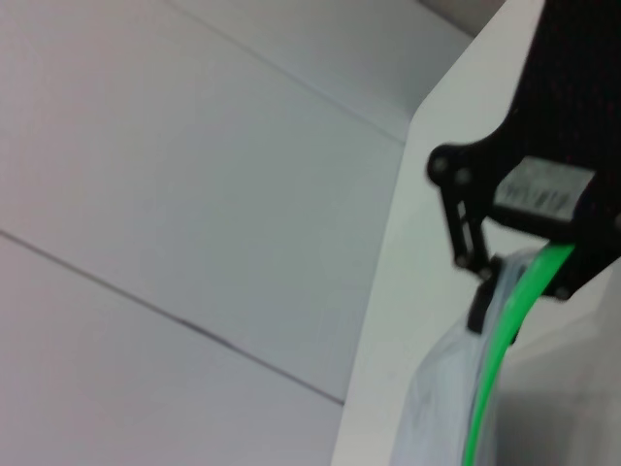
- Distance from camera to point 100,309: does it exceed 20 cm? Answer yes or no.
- Yes
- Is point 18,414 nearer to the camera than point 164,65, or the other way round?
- Point 18,414
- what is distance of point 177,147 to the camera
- 63 cm
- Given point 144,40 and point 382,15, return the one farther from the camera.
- Point 382,15
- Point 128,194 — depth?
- 59 cm
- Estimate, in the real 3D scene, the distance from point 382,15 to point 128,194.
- 45 cm
